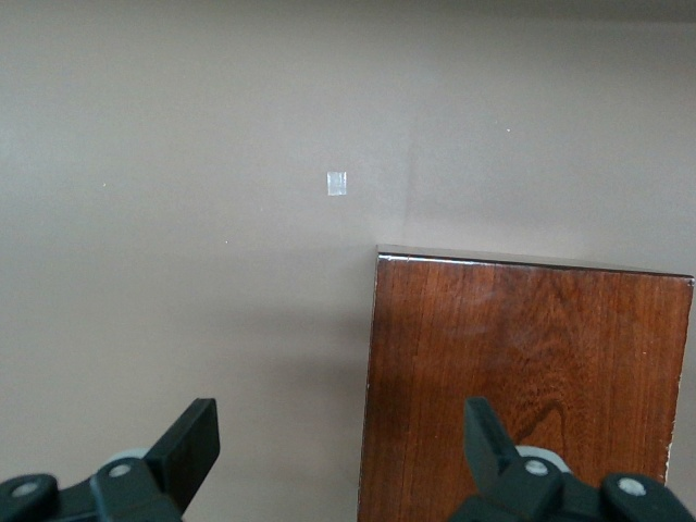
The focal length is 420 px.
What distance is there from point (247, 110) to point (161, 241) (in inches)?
8.23

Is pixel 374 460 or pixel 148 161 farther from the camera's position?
pixel 148 161

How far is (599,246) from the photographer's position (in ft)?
1.767

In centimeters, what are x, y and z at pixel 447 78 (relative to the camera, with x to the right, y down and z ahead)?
(12.2, -23.6, 53.0)

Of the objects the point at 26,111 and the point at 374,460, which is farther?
the point at 26,111

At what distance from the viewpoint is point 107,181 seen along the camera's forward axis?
0.562 meters

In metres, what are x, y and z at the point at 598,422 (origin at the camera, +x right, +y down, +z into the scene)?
(0.207, 0.131, 0.349)

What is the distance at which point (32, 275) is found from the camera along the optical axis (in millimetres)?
578

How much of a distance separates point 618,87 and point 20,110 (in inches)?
30.62

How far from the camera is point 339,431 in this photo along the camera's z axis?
22.65 inches

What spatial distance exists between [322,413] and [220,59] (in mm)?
488

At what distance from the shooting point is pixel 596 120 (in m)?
0.526

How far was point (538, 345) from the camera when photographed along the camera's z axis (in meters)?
0.346

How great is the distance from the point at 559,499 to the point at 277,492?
577mm

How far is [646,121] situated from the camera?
0.523 metres

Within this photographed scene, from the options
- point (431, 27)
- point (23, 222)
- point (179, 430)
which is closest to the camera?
point (179, 430)

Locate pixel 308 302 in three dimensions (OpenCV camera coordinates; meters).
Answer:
(-0.057, 0.049, 0.562)

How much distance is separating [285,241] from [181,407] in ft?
0.900

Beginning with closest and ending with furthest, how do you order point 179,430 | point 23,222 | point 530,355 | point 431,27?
point 179,430, point 530,355, point 431,27, point 23,222

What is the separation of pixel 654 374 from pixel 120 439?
647 mm

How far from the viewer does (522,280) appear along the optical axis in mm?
342

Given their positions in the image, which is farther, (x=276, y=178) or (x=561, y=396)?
(x=276, y=178)

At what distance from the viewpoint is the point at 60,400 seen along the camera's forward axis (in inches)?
23.28
